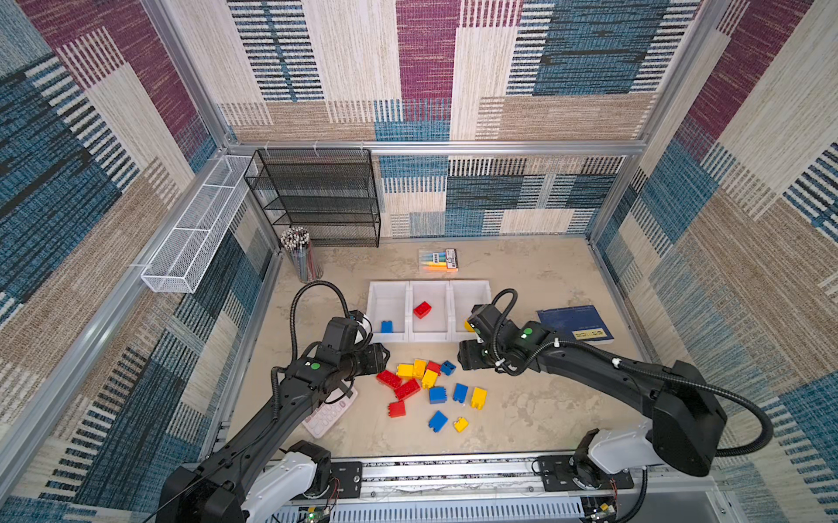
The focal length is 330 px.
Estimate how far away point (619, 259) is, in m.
1.120
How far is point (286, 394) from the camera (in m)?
0.531
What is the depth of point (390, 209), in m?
1.164
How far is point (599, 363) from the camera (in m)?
0.506
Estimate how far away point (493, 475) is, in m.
0.769
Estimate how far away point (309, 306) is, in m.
1.055
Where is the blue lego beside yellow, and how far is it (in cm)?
(461, 390), 87.2 cm
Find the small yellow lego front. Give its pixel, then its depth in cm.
(461, 424), 81.4 cm
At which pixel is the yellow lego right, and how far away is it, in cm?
(479, 395), 84.3 cm
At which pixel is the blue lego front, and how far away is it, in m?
(437, 422), 0.823 m
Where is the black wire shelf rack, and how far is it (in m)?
(329, 195), 1.112 m
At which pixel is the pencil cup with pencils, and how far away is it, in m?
(297, 242), 0.977 m
